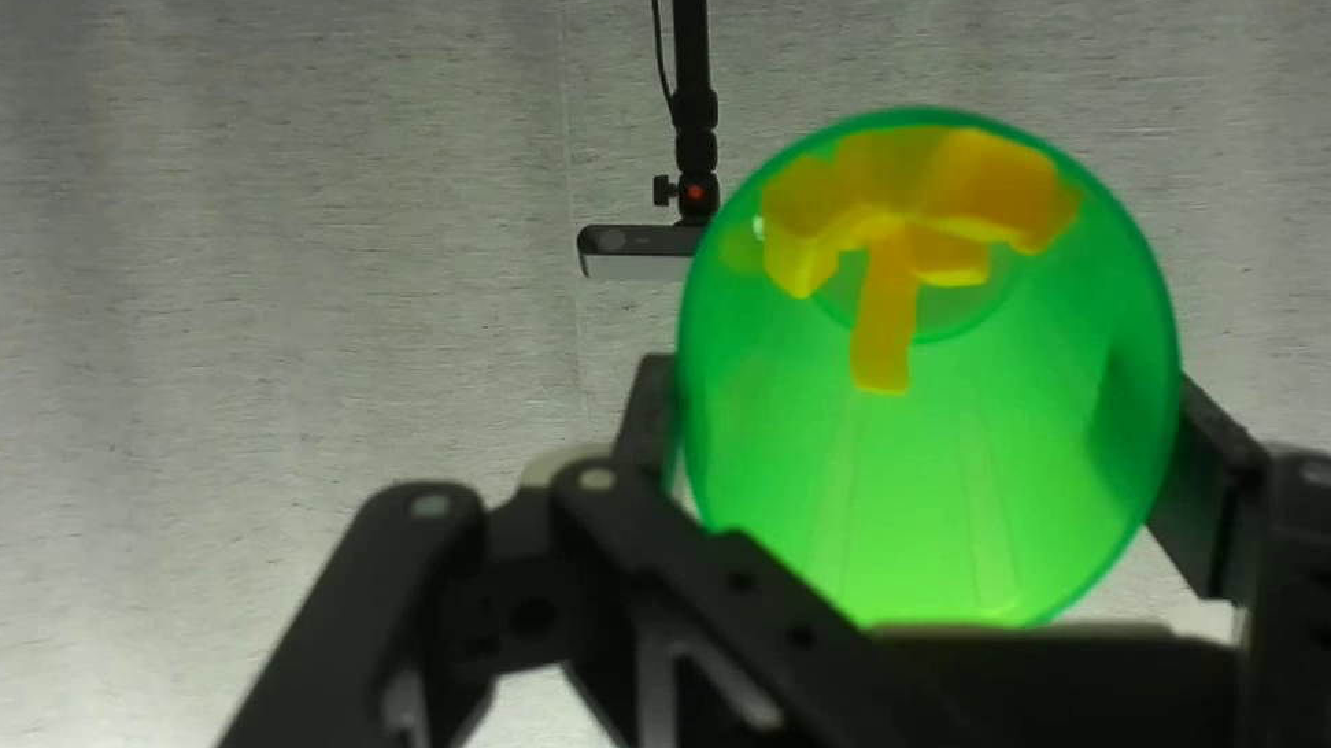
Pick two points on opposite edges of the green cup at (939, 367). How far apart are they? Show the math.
Real size ≈ 7.3 cm
Edge pixels: (679, 367), (1180, 367)
Apparent size = 1180 − 679 = 501 px
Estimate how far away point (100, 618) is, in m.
1.063
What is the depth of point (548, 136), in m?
1.014
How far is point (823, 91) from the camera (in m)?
1.023
